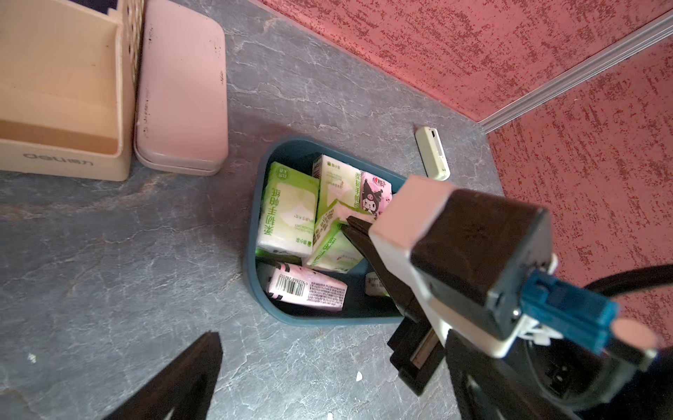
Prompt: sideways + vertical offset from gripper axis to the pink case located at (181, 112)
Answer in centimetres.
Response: 13.6 centimetres left, 6.4 centimetres up

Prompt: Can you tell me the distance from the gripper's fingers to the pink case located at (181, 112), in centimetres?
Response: 22.1 centimetres

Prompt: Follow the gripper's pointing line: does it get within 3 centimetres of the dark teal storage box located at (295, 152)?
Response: no

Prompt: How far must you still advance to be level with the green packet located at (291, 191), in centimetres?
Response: 13.7 centimetres

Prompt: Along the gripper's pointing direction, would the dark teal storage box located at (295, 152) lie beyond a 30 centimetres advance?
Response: no

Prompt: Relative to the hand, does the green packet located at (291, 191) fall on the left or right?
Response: left

